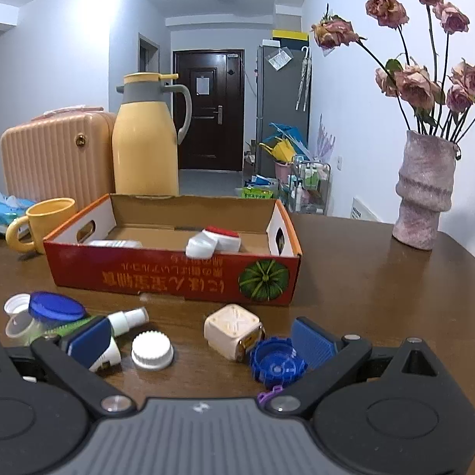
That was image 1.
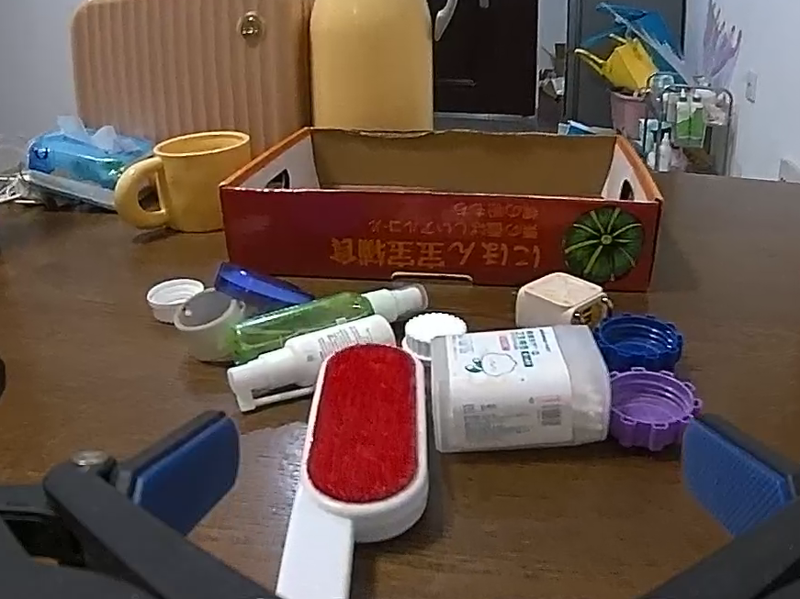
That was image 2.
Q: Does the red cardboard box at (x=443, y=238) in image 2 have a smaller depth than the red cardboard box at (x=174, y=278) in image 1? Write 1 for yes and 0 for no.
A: 0
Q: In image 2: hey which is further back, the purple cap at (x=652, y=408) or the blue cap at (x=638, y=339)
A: blue cap
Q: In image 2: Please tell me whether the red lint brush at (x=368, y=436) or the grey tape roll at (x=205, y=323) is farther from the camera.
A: grey tape roll
